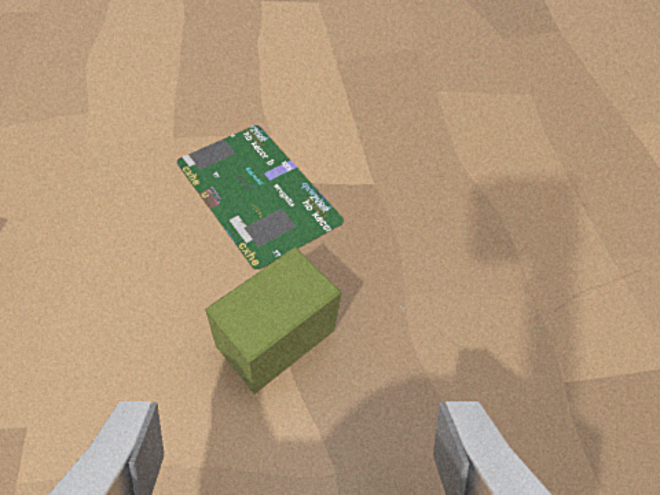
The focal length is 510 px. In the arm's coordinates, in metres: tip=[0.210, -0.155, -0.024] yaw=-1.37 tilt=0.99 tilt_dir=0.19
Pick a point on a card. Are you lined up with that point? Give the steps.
Card: pixel (259, 195)
Going straight down, the gripper lands at: (294, 470)
Gap right in the picture: about -0.019 m
Gap up in the picture: about 0.134 m
Picture right, in the arm's axes = (cos(yaw), sin(yaw)) = (cos(-1.37), sin(-1.37)) = (0.199, -0.980)
Picture up, in the arm's axes = (-sin(yaw), cos(yaw)) = (0.980, 0.199)
Move = gap right * picture right + gap up * picture up = -0.019 * (0.199, -0.980) + 0.134 * (0.980, 0.199) = (0.128, 0.045) m
Goal = tip + move = (0.210, -0.155) + (0.128, 0.045) = (0.338, -0.110) m
Distance to move = sqrt(0.128^2 + 0.045^2) = 0.136 m
Lined up (within 0.02 m)? 0.136 >= 0.02, so no
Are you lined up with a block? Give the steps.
Block: pixel (274, 318)
Going straight down, the gripper lands at: (294, 470)
Gap right in the picture: about -0.008 m
Gap up in the picture: about 0.046 m
Picture right, in the arm's axes = (cos(yaw), sin(yaw)) = (cos(-1.37), sin(-1.37)) = (0.199, -0.980)
Picture up, in the arm's axes = (-sin(yaw), cos(yaw)) = (0.980, 0.199)
Move = gap right * picture right + gap up * picture up = -0.008 * (0.199, -0.980) + 0.046 * (0.980, 0.199) = (0.043, 0.017) m
Goal = tip + move = (0.210, -0.155) + (0.043, 0.017) = (0.253, -0.138) m
Distance to move = sqrt(0.043^2 + 0.017^2) = 0.046 m
Lined up (within 0.02 m)? 0.046 >= 0.02, so no
